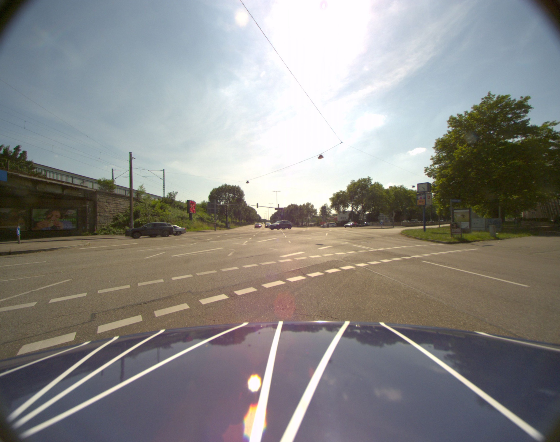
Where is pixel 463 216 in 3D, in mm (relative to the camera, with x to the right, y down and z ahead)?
(16783, -615, 18115)

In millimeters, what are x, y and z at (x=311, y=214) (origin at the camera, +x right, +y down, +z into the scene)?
(11922, -3485, 78391)

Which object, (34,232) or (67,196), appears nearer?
(34,232)

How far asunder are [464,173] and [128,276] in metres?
34.1

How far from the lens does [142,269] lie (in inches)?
273

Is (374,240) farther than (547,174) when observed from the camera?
No

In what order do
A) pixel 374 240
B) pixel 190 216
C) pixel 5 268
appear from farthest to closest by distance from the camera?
pixel 190 216
pixel 374 240
pixel 5 268

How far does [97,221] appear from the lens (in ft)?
88.8

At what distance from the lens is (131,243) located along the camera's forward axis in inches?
614

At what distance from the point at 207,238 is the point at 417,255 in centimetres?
1638

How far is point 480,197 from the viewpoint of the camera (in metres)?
29.2

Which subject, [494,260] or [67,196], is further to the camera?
[67,196]

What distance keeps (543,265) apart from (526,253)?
337cm

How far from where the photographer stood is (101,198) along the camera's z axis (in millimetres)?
27699

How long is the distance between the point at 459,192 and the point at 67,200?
50.3 metres

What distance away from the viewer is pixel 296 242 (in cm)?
1433

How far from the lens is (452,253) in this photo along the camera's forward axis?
9.78 meters

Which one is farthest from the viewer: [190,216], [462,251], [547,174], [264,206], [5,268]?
[264,206]

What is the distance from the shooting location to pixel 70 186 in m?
23.2

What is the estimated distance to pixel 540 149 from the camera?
66.8 feet

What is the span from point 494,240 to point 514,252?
5217mm

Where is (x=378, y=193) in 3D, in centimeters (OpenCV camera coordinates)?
(3342, -1021, 6724)

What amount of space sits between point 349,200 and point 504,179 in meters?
57.2
